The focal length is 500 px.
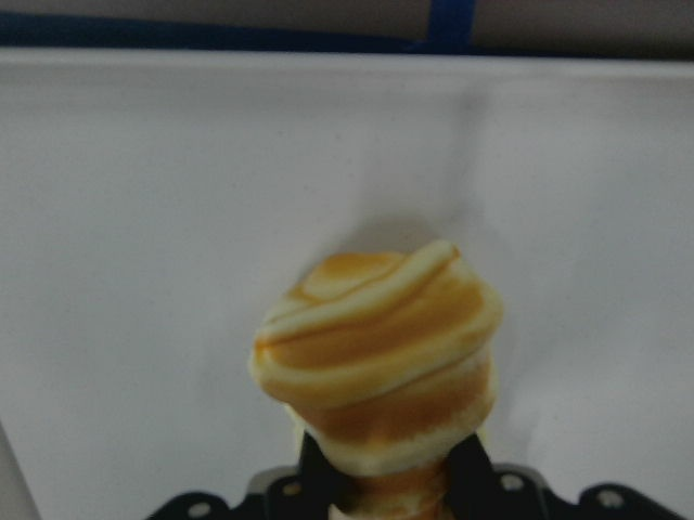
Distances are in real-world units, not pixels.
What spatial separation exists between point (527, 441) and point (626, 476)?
4.5cm

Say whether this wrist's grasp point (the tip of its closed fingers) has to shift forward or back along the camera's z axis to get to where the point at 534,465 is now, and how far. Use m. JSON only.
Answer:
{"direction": "forward", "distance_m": 0.021}

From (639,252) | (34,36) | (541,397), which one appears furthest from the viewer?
(541,397)

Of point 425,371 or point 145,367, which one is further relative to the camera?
point 145,367

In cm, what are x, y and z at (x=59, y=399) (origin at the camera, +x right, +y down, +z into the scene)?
(-9.5, 4.6, 16.1)

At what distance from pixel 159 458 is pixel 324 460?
82mm

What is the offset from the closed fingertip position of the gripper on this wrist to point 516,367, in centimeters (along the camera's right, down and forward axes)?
(4.1, -2.5, -0.1)

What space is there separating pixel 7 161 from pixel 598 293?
16.3 centimetres

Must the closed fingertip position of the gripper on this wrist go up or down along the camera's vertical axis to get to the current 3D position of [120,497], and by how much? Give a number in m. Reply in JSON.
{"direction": "down", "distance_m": 0.029}

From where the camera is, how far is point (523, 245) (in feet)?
0.45

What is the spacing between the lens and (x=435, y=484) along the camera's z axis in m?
0.12

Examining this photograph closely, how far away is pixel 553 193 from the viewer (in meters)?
0.13

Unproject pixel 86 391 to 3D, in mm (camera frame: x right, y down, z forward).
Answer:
(-85, 43, 159)

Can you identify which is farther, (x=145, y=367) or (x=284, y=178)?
(x=145, y=367)

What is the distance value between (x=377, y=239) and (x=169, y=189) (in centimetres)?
5.6

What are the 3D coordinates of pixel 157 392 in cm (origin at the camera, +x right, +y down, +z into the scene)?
(-6.3, 4.4, 16.0)

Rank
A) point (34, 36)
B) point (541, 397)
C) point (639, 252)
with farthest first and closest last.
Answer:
1. point (541, 397)
2. point (639, 252)
3. point (34, 36)

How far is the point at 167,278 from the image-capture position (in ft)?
0.46

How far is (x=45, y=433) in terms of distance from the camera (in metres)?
0.17

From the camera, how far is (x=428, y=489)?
0.395ft

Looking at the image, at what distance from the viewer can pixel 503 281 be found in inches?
5.66

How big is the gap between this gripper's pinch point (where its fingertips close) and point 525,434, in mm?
50

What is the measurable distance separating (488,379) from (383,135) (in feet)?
0.22

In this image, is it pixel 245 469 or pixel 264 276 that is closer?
pixel 264 276

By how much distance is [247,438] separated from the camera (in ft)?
0.56

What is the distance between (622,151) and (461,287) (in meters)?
0.06

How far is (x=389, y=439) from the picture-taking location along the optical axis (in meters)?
0.12
